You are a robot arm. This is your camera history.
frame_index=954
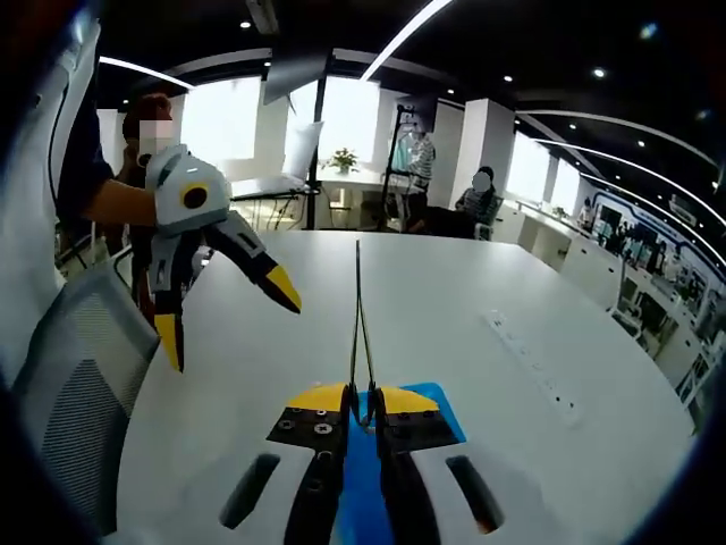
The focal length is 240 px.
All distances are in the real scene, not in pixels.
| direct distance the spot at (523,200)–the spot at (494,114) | 1.93m. |
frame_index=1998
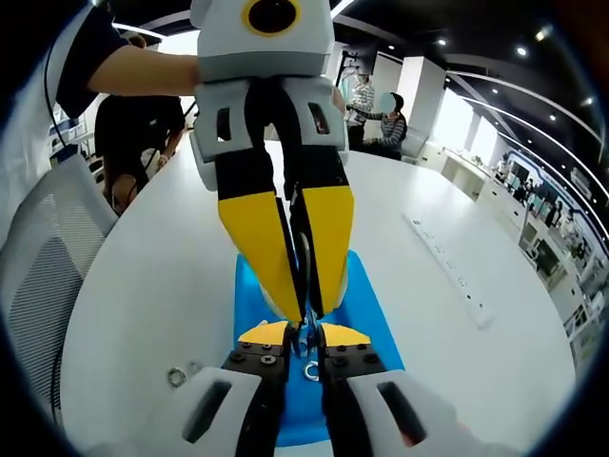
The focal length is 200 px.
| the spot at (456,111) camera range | 3.08m. |
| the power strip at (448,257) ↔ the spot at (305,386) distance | 0.35m. |
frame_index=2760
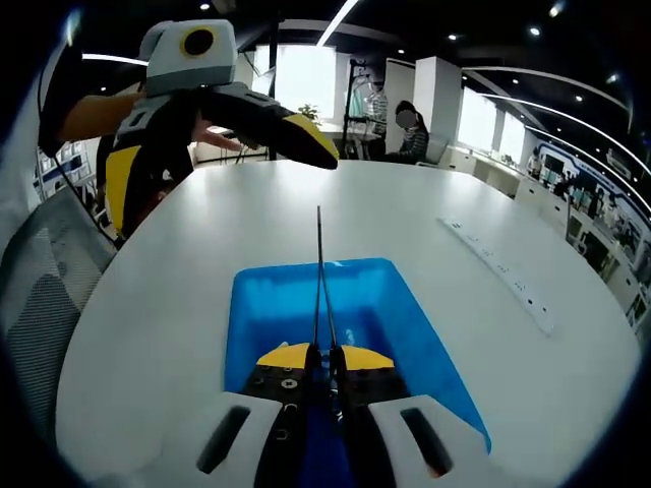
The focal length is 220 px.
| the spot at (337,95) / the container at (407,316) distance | 4.07m. |
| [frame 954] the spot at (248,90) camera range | 2.75m. |
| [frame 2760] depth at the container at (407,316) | 0.14m. |
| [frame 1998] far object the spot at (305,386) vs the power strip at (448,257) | The power strip at (448,257). |
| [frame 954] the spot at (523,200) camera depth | 3.98m. |
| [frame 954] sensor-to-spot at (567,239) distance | 2.10m. |
